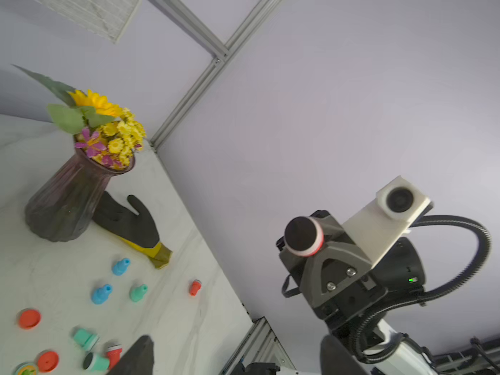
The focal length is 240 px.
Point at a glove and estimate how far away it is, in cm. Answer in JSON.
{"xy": [134, 228], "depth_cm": 60.2}
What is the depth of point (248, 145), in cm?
79.3
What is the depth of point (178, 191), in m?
0.942
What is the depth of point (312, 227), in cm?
18.3
